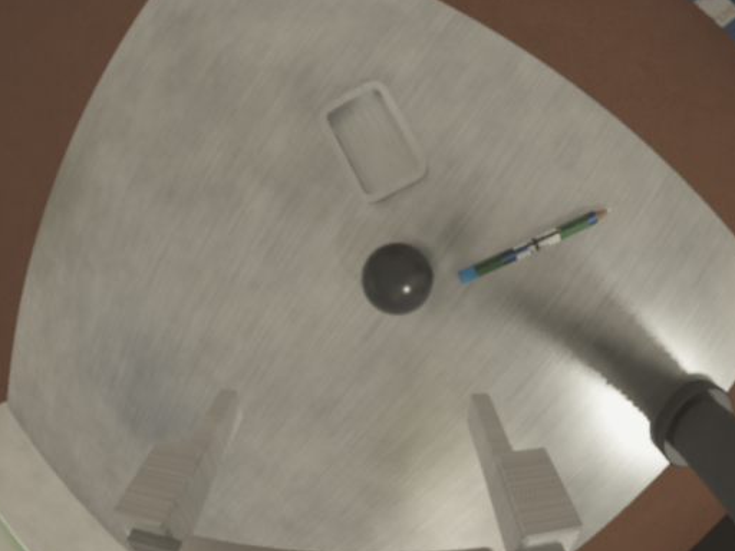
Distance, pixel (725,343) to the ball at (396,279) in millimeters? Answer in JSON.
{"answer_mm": 332}
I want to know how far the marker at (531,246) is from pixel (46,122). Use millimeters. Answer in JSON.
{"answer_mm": 2333}
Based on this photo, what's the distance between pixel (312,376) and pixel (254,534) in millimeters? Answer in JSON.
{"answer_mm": 247}
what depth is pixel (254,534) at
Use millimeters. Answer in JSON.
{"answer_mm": 407}
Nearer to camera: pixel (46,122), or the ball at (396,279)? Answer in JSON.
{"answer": "ball at (396,279)"}
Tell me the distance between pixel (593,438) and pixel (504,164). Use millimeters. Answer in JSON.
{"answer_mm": 265}
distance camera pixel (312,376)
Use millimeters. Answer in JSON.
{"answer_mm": 361}
